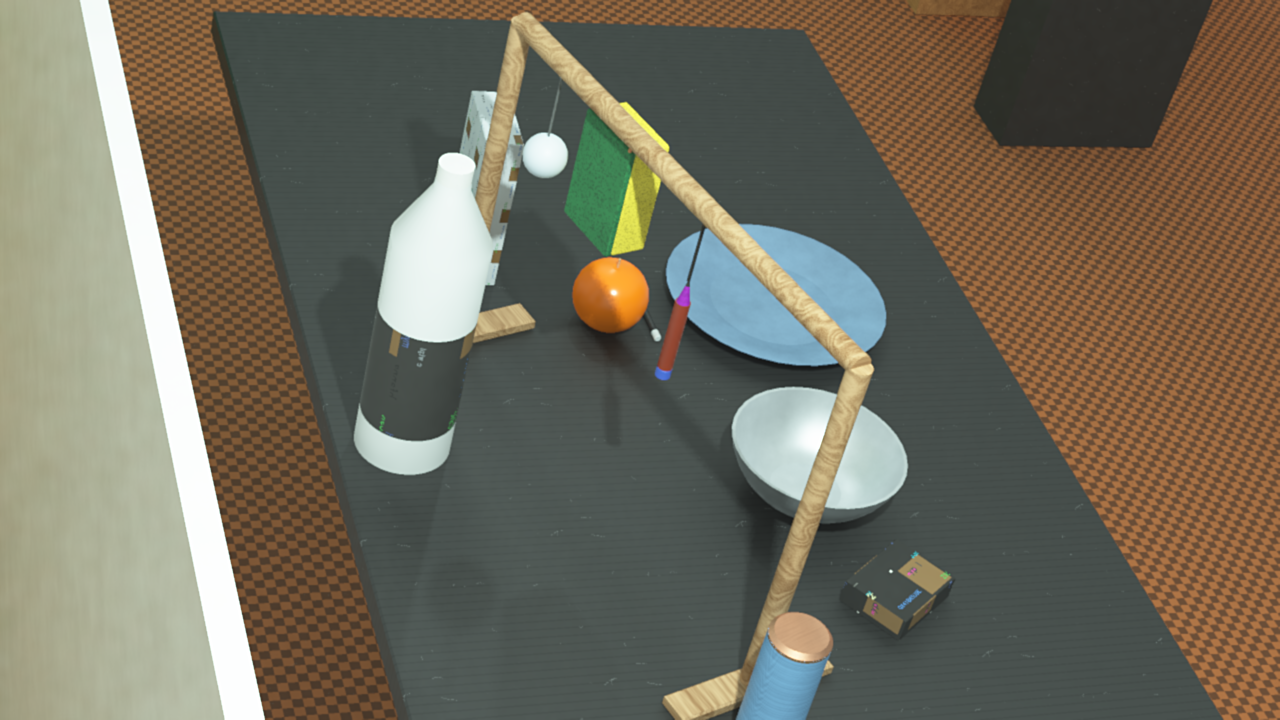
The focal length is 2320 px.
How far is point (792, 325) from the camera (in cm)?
237.5
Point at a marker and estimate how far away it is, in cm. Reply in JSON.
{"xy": [673, 334], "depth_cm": 193.4}
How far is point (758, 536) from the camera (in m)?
2.118
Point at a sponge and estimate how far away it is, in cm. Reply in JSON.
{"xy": [612, 188], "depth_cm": 197.0}
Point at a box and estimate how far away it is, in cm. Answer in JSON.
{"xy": [897, 589], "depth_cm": 206.4}
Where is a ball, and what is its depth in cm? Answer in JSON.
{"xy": [545, 155], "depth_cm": 202.9}
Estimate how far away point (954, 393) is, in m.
2.350
